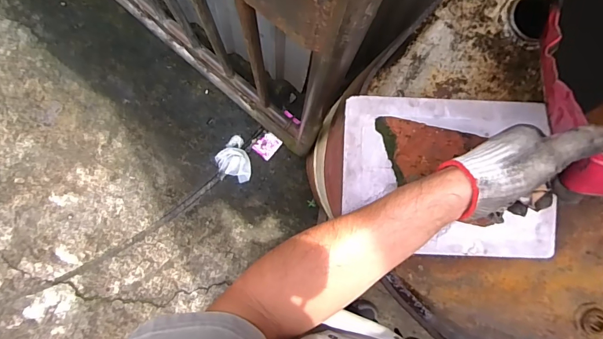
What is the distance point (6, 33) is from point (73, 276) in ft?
3.73

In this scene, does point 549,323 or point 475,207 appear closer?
point 475,207

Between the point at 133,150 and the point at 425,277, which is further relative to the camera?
the point at 133,150

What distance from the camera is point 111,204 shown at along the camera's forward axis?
1512 mm

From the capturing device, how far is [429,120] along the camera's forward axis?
1.715 ft

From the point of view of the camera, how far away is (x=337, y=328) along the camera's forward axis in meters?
0.48

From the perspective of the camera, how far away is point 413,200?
0.36 meters

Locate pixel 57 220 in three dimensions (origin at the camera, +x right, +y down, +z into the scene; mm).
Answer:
(-1027, 213, 1503)

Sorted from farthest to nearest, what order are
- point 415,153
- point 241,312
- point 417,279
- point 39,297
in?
point 39,297
point 417,279
point 415,153
point 241,312

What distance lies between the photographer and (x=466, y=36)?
541 millimetres

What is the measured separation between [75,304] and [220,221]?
0.68 m

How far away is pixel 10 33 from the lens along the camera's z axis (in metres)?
1.57

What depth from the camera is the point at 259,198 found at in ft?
4.97

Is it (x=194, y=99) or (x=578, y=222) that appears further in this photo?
(x=194, y=99)

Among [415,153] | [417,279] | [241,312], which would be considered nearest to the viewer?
[241,312]

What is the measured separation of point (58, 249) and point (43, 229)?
10.7 cm

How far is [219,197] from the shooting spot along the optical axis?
1523mm

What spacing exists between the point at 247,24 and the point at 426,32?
268 mm

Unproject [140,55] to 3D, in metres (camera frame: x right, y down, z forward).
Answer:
(-0.706, -0.496, 1.555)

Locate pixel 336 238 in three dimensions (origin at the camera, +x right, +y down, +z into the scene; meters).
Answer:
(0.032, 0.065, 0.370)

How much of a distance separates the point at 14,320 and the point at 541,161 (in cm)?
190.4

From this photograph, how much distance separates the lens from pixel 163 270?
1494 mm

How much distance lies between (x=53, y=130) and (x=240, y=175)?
0.86m
